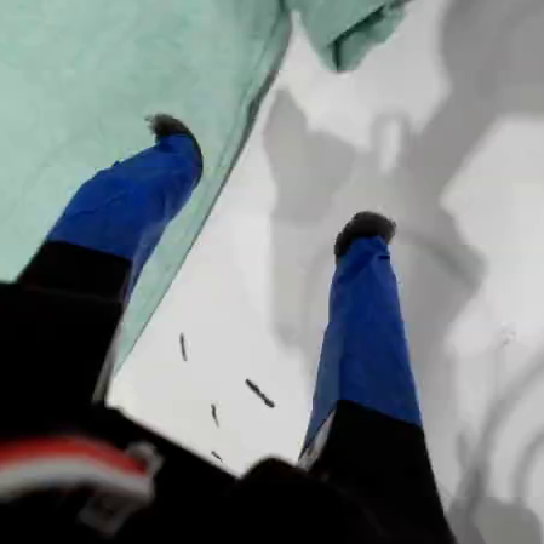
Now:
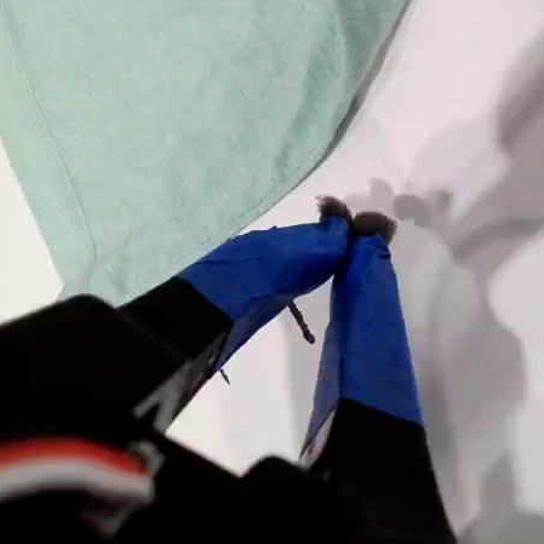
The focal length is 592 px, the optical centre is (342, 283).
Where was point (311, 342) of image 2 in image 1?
[275, 404]
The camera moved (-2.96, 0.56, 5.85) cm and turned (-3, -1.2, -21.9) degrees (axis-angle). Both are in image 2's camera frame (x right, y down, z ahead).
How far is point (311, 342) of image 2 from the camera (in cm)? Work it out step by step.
In image 1: (275, 404)
Lens distortion: small
With the camera's turn undone = (275, 404) rotated by (3, 1.2, 21.9) degrees = (254, 342)
Shift in x = 254 − 311 = -57 px
Pixels from centre = 254 − 342 = -88 px
Depth = (focal length × move right − pixels from centre × move ahead) / shift = (592 × (-2.96) − (-88) × 5.85) / (-57) = (-1752.32 − (-514.8)) / (-57) = -1237.52 / (-57) = 21.7 cm
